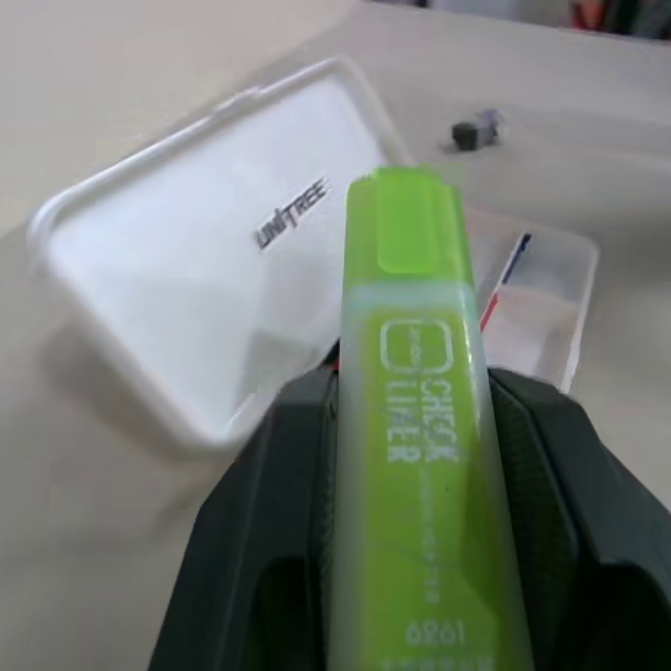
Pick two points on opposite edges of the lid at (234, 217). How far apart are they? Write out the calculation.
Actual span ≈ 9.2 cm
Opposite edges: (176, 133), (326, 350)
Span in the image = √((326 - 176)² + (350 - 133)²) = 264 px
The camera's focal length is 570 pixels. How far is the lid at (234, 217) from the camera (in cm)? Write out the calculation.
Depth = focal length × actual span / span in the image = 570 × 9.2 / 264 = 19.9 cm
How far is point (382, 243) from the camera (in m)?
0.11
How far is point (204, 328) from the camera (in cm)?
17.9
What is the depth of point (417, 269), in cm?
10.1
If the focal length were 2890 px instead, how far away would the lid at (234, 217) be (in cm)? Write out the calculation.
Depth = focal length × actual span / span in the image = 2890 × 9.2 / 264 = 100.7 cm
